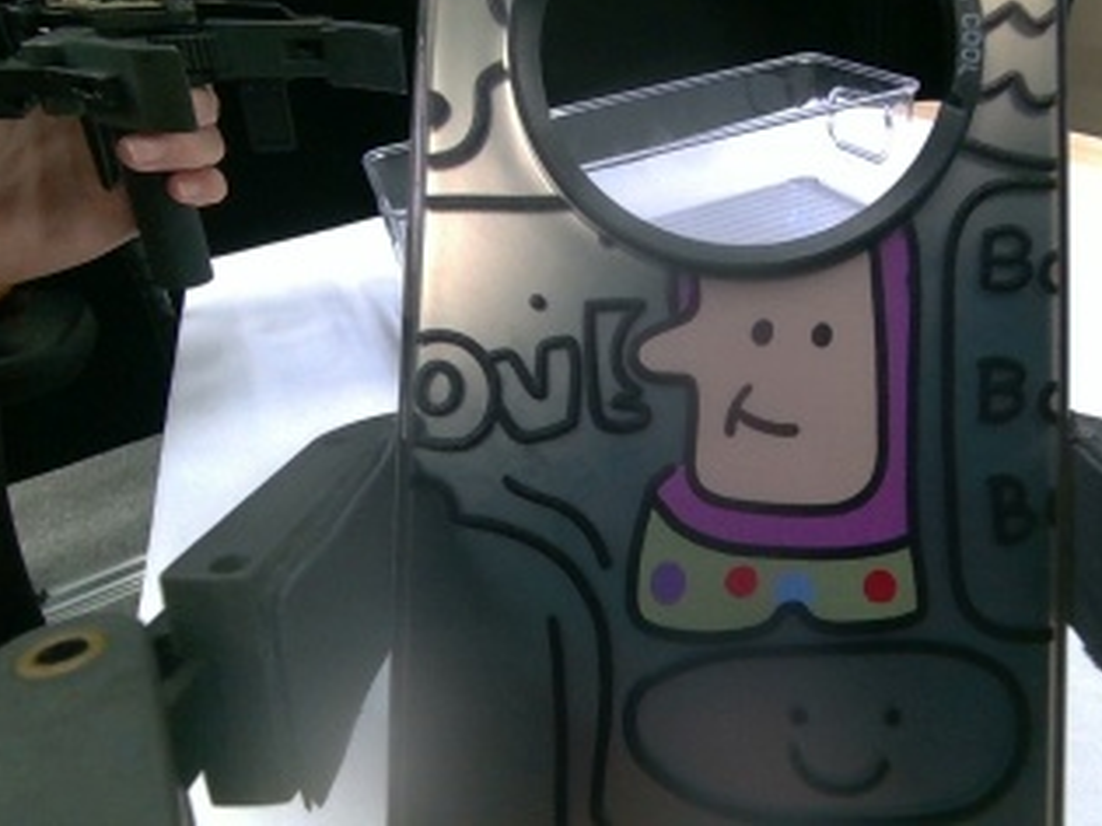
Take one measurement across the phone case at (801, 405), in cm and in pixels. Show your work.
Real span: about 6.6 cm
Edges: (404, 405), (1061, 405)
Span in pixels = 1061 - 404 = 657 px
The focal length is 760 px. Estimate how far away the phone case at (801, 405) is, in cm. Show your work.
Depth = focal length * real span / span in pixels = 760 * 6.6 / 657 = 7.6 cm
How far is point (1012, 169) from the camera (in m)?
0.07
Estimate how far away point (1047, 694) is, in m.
0.07
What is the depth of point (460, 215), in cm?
7.7
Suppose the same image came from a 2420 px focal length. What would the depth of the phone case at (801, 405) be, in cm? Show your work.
Depth = focal length * real span / span in pixels = 2420 * 6.6 / 657 = 24.3 cm
